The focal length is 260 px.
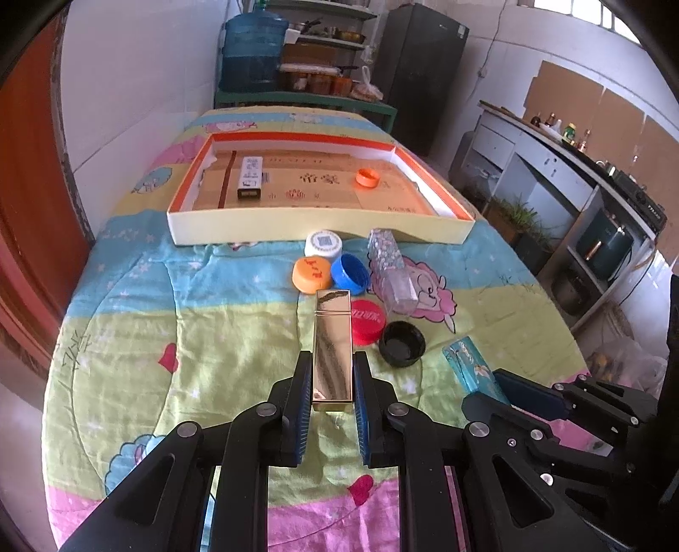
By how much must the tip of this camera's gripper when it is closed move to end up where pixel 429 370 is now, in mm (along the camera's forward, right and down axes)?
(31, 63, 18)

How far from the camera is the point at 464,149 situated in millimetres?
1493

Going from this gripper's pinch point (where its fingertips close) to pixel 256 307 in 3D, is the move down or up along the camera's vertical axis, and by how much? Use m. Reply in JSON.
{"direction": "up", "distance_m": 0.024}

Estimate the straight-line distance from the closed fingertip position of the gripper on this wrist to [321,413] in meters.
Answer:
0.033

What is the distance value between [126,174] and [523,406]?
44.7 centimetres

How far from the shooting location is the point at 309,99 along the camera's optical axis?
0.876 m

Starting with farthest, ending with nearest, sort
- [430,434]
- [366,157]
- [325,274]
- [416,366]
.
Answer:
1. [366,157]
2. [325,274]
3. [416,366]
4. [430,434]

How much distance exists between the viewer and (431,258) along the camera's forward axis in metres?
0.239

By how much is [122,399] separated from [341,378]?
0.424 ft

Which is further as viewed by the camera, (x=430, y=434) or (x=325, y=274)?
(x=325, y=274)

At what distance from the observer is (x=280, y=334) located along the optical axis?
160 mm

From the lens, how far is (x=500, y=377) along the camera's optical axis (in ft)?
0.425

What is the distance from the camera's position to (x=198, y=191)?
24.3 centimetres

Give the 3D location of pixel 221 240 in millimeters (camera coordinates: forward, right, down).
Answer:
(200, -94, -41)

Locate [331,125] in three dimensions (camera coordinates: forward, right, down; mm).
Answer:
(533, -7, -390)

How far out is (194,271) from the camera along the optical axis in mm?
176

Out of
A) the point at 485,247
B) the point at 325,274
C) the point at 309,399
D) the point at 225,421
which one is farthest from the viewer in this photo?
the point at 485,247

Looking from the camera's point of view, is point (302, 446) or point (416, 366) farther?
point (416, 366)

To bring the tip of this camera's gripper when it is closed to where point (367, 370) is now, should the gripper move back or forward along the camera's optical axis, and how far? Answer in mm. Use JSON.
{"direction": "back", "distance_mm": 28}

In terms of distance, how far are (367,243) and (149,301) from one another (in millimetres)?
188

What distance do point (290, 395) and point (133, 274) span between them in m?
0.168

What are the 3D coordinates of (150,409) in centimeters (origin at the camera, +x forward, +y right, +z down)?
(10.8, -10.2, 6.6)

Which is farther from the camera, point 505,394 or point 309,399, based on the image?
point 505,394

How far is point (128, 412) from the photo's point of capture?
10.1 centimetres

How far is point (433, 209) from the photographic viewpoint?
12.28 inches

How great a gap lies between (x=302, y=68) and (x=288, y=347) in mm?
1197

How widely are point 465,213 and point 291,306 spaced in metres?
0.223
